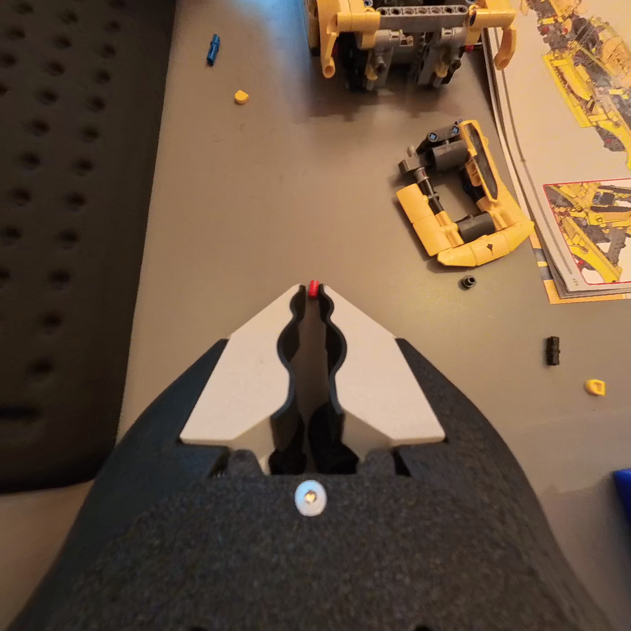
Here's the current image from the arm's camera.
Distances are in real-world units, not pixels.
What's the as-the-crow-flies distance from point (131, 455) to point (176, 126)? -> About 20.5 cm.
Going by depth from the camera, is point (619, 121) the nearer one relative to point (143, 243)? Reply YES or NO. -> NO.
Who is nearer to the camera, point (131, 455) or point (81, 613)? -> Point (81, 613).
